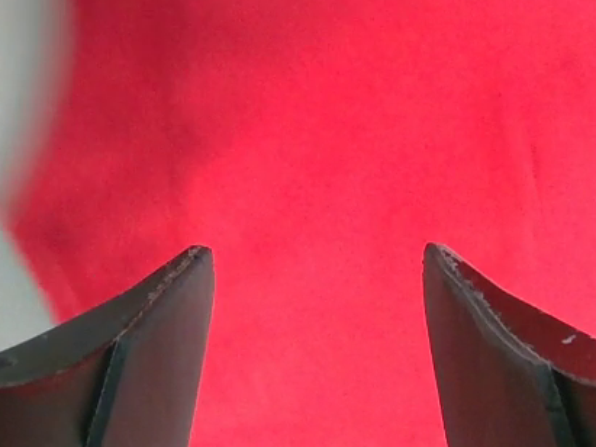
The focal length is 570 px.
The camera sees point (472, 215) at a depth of 11in.
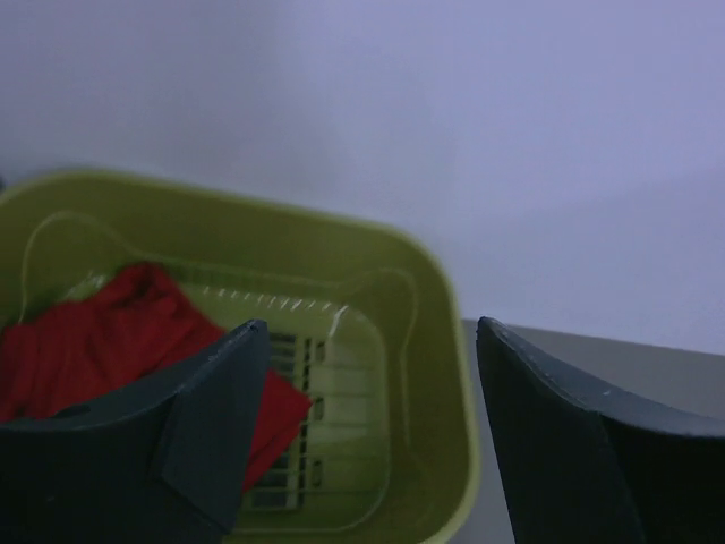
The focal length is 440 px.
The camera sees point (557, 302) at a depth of 23in.
